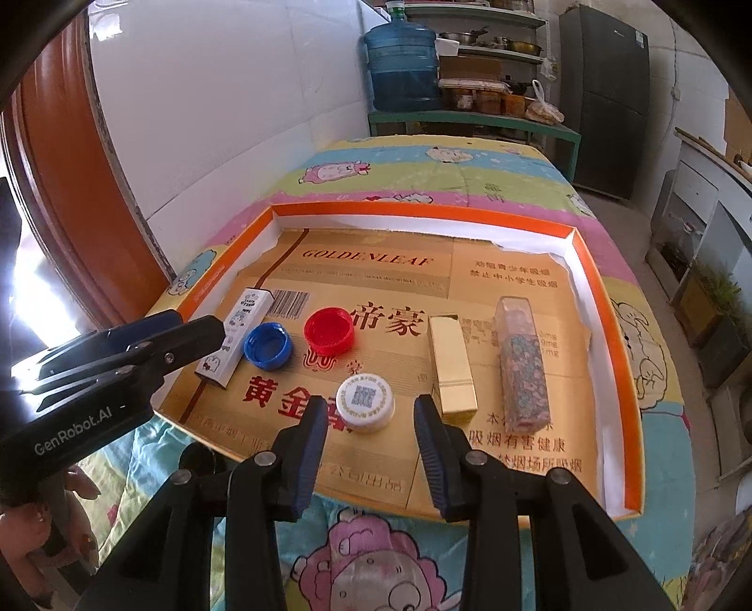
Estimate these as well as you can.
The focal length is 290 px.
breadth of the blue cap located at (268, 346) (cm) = 3.0
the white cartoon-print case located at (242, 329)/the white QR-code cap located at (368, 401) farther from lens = white cartoon-print case
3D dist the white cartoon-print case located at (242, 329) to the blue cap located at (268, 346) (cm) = 2.3
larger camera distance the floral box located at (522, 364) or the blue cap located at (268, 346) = blue cap
